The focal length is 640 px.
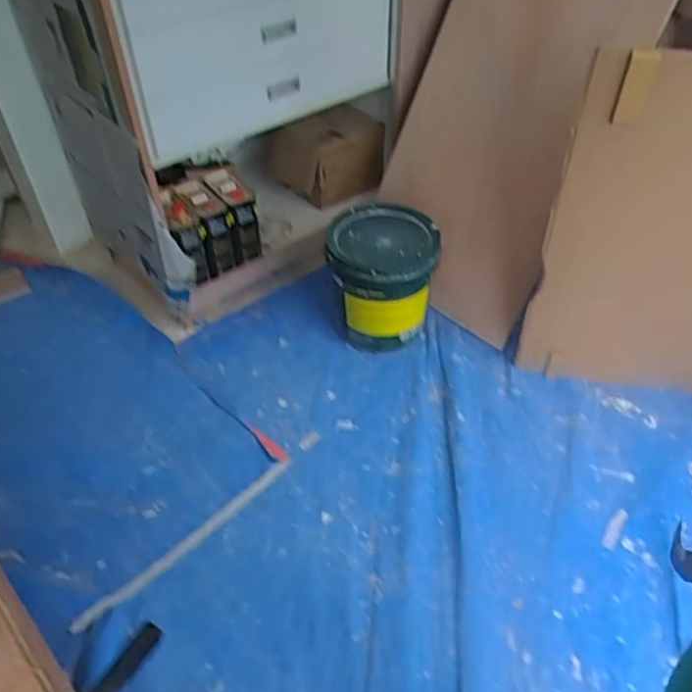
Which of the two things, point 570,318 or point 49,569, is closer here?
point 49,569

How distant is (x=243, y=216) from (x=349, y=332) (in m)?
0.465

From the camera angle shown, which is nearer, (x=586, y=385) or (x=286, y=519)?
(x=286, y=519)

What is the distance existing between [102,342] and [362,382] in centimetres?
75.7

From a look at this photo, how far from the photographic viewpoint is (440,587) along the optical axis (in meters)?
1.325

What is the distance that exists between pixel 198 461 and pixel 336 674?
1.965 ft

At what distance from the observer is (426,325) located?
5.994 feet

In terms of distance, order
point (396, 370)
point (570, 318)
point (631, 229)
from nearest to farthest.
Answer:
1. point (631, 229)
2. point (570, 318)
3. point (396, 370)

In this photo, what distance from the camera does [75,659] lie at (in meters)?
1.271

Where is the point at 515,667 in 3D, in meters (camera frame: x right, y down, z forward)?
(0.327, 0.621, 1.216)

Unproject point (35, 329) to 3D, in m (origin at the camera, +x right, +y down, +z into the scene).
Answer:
(-0.884, -0.045, 1.915)

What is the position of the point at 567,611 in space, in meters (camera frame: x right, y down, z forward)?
(0.455, 0.546, 1.288)

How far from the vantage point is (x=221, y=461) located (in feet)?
5.158

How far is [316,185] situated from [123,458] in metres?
1.046

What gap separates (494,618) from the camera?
1.279 metres

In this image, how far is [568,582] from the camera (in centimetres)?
132.9

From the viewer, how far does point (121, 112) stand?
1.511m

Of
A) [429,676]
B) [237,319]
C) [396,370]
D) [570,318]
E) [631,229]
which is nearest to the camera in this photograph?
[429,676]

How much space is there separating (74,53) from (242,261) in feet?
2.207

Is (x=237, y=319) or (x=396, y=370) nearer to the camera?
(x=396, y=370)

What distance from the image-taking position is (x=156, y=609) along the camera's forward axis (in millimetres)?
1321

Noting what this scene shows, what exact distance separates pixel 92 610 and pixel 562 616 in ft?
3.112

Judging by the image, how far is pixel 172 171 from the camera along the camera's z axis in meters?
1.960
